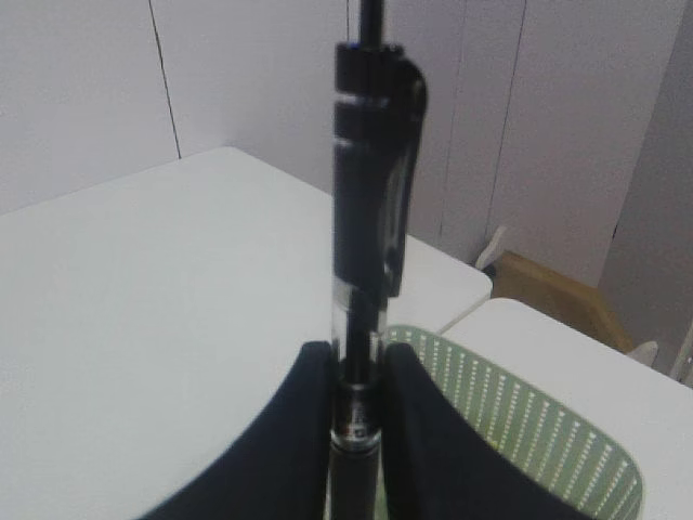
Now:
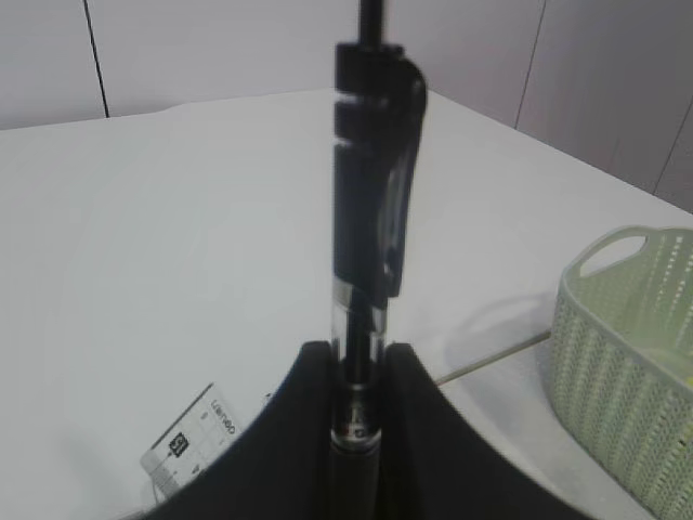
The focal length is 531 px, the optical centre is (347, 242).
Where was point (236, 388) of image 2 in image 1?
out of view
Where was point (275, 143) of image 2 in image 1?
[85, 252]
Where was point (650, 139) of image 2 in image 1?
[477, 145]
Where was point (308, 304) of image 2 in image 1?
[100, 447]
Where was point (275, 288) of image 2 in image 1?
[69, 435]
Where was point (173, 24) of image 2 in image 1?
out of view
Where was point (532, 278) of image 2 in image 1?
hidden
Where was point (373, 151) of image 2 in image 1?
moved
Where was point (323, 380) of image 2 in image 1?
on the gripper
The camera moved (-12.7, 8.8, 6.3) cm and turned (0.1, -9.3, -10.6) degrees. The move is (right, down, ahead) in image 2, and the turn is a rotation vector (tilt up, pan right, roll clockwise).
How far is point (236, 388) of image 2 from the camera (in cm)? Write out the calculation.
Match in image 1: out of view, so can't triangulate
Depth by eye ≈ 34.0 cm
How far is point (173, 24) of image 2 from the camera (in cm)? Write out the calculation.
Match in image 1: out of view, so can't triangulate
Depth by eye ≈ 71.8 cm
